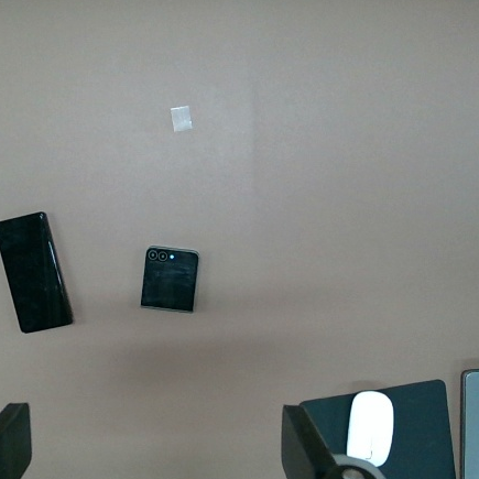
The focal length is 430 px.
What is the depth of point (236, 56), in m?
0.543
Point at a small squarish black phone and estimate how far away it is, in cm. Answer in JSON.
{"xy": [170, 268], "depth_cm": 57.7}
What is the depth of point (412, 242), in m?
0.569
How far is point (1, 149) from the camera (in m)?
0.568
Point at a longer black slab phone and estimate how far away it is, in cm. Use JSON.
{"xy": [42, 306], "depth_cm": 58.7}
